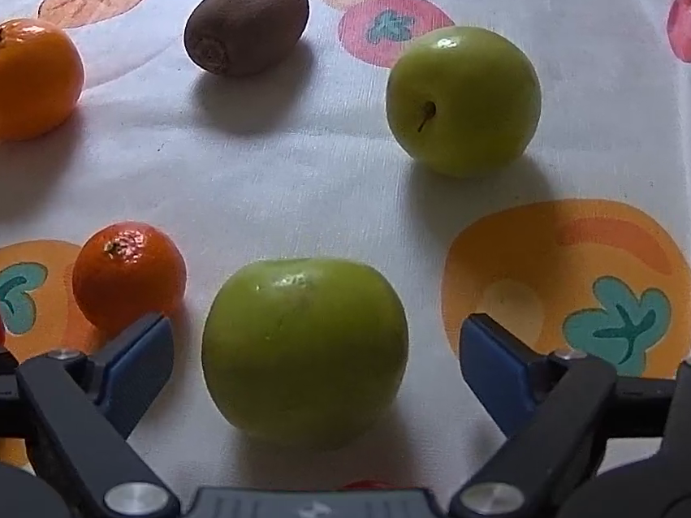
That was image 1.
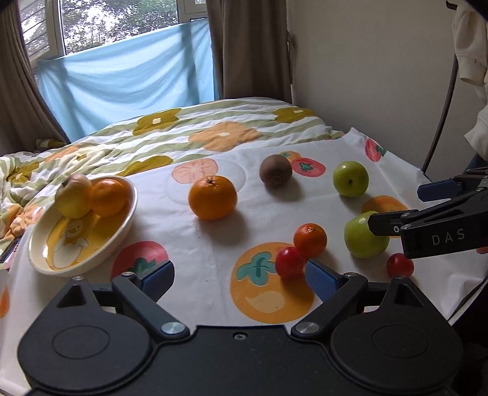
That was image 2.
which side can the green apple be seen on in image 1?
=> right
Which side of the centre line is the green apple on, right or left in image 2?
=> right
